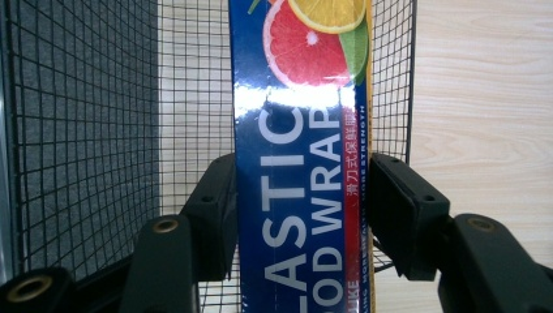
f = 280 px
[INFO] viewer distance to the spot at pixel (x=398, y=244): 0.08 m
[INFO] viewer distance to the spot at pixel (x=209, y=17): 0.34 m
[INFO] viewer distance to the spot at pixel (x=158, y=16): 0.34 m
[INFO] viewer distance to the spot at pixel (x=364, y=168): 0.09 m
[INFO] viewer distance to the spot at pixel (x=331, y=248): 0.09 m
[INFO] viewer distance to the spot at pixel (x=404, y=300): 0.41 m
